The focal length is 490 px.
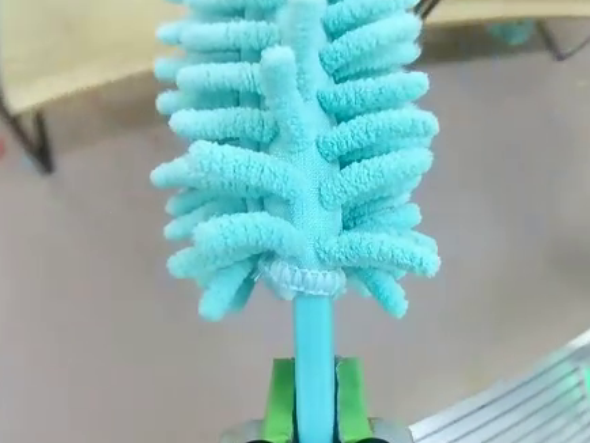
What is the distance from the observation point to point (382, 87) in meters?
0.115

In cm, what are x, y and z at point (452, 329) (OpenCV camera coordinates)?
(20.0, 13.6, 59.7)

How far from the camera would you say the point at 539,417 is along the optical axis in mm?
745

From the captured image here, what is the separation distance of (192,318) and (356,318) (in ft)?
0.630

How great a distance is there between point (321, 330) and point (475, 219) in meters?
0.574

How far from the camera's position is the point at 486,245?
0.633m

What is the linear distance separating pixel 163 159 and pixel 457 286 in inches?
15.66

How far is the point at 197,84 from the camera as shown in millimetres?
117

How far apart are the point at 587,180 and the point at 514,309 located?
10.67 inches

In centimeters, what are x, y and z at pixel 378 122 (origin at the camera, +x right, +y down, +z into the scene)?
(1.9, -2.3, 11.3)

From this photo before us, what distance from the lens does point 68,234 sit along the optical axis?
522mm

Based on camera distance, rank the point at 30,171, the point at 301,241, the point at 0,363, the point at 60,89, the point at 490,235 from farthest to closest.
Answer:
the point at 490,235
the point at 30,171
the point at 0,363
the point at 60,89
the point at 301,241

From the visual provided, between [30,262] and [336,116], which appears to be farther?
[30,262]

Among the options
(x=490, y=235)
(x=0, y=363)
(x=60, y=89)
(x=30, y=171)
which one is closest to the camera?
(x=60, y=89)

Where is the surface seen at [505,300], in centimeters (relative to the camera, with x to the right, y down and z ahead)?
(28.5, 10.4, 62.3)

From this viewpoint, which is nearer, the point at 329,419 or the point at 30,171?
the point at 329,419

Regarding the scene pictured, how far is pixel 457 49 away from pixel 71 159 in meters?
0.562

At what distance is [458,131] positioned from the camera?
663 mm

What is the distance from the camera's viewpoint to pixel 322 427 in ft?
0.375

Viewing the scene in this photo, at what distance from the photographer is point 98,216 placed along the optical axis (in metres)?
0.534

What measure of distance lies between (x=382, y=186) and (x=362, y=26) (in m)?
0.041

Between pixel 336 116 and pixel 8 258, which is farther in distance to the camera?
pixel 8 258

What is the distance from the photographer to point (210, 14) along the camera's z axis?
0.120m
